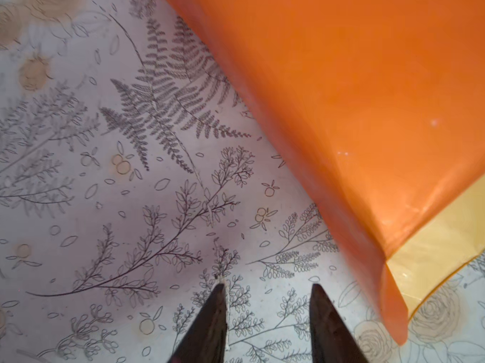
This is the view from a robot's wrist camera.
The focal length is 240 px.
Input: Are you pointing at the glossy orange wrapping paper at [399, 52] closely enough that the miss is under 0.05m?
A: No
B: Yes
Output: A
Input: In the approach direction, what's the distance between the fingertips and the glossy orange wrapping paper?
Output: 0.021m
